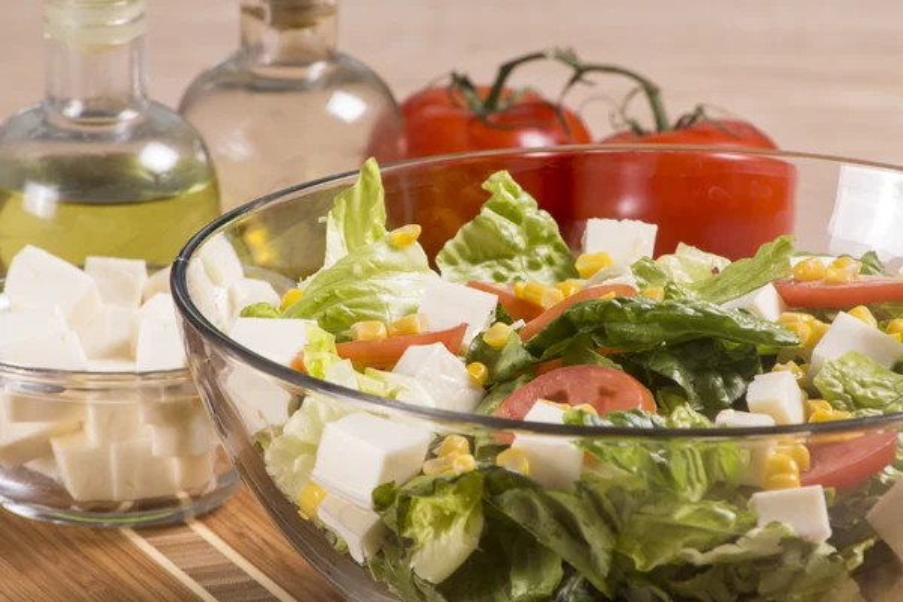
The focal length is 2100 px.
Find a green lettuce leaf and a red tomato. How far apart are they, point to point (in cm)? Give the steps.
Green lettuce leaf: at (653, 327), depth ≈ 56.4 cm
Red tomato: at (691, 190), depth ≈ 70.5 cm
Offset across the image ≈ 5.1 cm
Depth offset = 70.5 - 56.4 = 14.1 cm
Distance = √(offset across the image² + depth offset²) = √(5.1² + 14.1²) = 15.0 cm
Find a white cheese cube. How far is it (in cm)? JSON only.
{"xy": [367, 455], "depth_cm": 50.6}
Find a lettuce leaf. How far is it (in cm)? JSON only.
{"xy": [507, 241], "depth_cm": 68.1}
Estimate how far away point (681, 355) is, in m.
0.57
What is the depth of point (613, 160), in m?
0.70
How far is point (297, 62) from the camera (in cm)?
94.0
